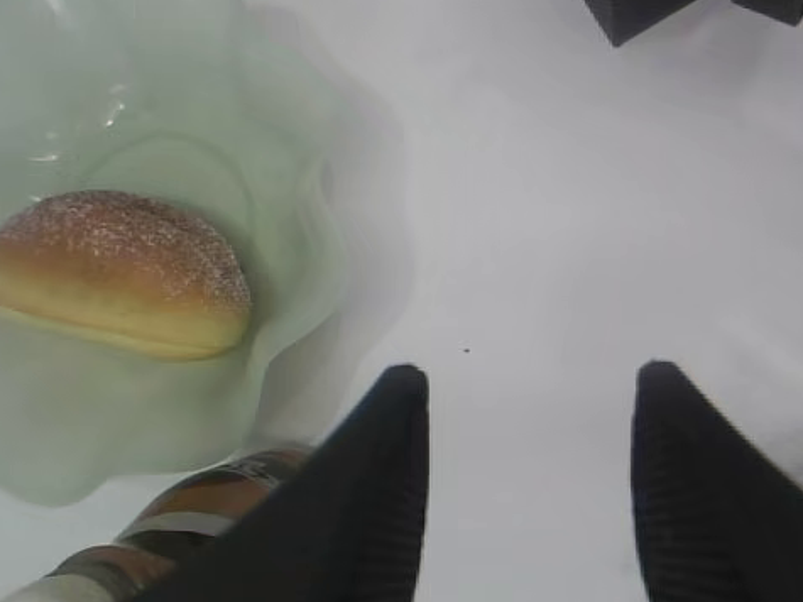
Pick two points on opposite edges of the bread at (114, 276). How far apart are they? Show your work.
Real size: about 5.8 cm
Edge pixels: (97, 341), (135, 197)
Size in the image = sqrt((135 - 97)^2 + (341 - 197)^2) = 149 px
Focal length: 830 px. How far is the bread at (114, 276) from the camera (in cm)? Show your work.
Depth = focal length * real size / size in the image = 830 * 5.8 / 149 = 32.3 cm
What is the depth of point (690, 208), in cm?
35.7
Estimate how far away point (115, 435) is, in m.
0.34
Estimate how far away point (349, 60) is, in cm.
39.0
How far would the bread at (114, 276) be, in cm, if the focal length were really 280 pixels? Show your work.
Depth = focal length * real size / size in the image = 280 * 5.8 / 149 = 10.9 cm
